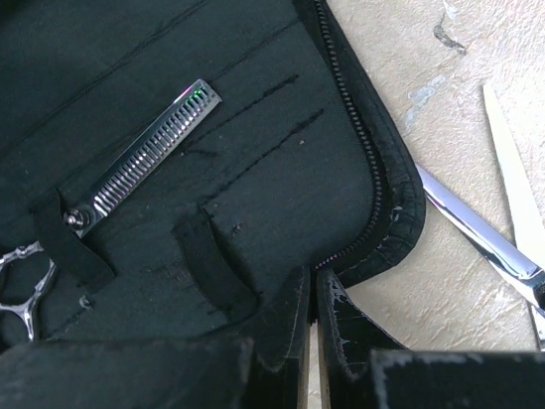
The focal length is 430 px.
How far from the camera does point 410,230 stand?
141mm

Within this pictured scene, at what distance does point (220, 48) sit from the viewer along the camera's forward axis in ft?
0.49

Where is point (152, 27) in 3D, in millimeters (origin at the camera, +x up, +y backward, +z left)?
(61, -153, 41)

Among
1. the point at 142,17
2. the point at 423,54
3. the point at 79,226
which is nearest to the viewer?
the point at 423,54

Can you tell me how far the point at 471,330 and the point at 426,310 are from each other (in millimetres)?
17

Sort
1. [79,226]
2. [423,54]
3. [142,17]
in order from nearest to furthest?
1. [423,54]
2. [142,17]
3. [79,226]

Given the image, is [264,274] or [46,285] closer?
[264,274]

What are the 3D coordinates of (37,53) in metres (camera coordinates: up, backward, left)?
(0.055, -0.166, 0.085)

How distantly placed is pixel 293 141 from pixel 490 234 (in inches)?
2.91

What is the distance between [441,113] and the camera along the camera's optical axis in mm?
135

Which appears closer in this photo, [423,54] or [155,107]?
[423,54]

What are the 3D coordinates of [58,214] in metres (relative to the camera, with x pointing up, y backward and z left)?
(-0.004, -0.177, 0.083)

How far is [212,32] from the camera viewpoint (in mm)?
148

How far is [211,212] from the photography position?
0.16 m

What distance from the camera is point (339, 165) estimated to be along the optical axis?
0.14m

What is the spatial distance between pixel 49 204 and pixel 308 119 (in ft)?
0.35

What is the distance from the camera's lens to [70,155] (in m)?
0.17

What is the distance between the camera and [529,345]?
14.2 centimetres

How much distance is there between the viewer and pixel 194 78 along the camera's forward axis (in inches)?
6.03

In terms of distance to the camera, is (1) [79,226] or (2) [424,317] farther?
(1) [79,226]

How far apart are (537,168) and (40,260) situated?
0.19 m

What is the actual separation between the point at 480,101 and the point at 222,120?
0.09 meters

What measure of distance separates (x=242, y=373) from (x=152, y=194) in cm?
14.1
